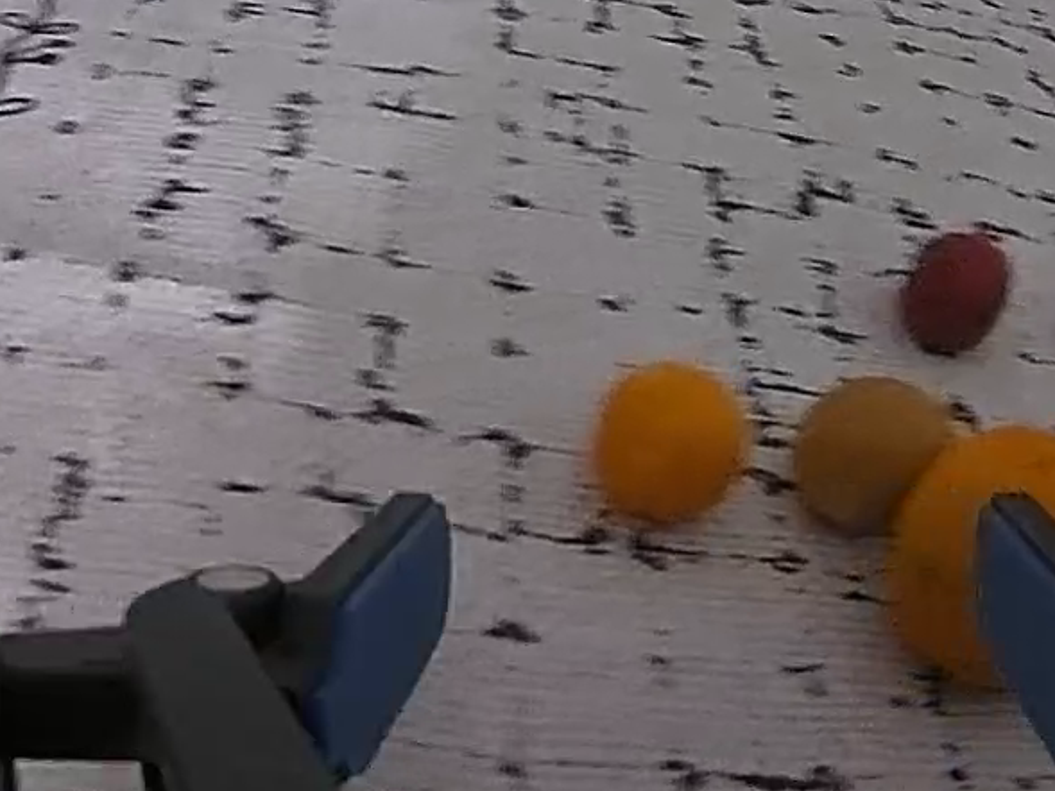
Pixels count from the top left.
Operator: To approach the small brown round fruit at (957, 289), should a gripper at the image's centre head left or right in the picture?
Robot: right
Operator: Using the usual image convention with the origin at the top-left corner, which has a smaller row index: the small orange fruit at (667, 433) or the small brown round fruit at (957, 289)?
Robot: the small brown round fruit
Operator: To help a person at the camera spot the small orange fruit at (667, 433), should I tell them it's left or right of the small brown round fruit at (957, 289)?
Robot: left
